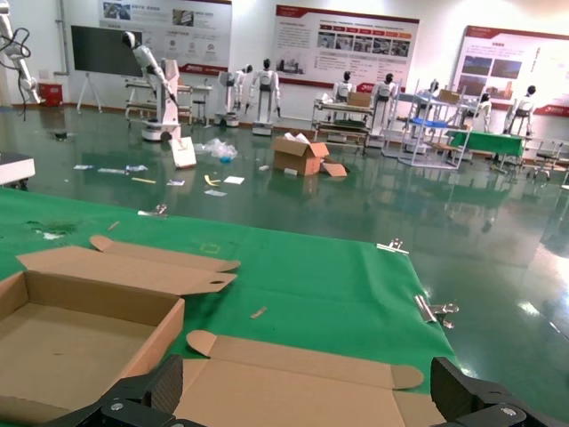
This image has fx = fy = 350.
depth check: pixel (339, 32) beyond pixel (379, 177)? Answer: yes
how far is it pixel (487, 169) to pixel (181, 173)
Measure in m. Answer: 5.43 m
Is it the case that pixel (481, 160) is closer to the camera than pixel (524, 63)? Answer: no
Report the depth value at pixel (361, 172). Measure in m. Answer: 5.10 m
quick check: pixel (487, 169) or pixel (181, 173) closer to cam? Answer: pixel (181, 173)
